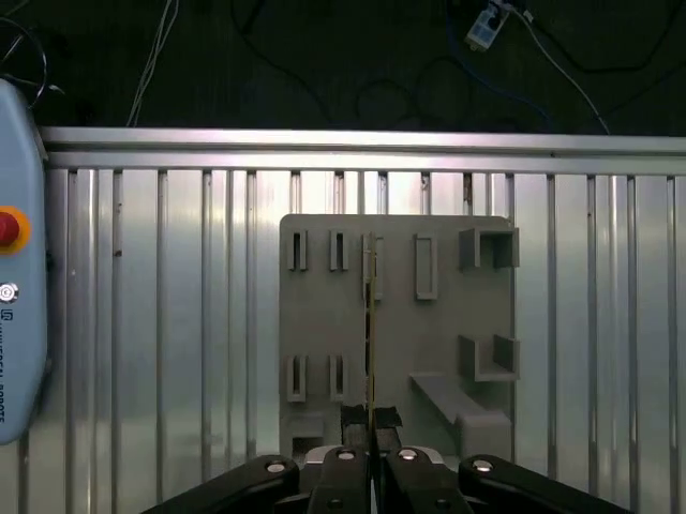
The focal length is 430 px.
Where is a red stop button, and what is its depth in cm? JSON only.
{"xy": [11, 229], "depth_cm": 32.2}
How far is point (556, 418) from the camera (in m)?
0.391
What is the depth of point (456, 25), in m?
1.245
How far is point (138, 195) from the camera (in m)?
0.378
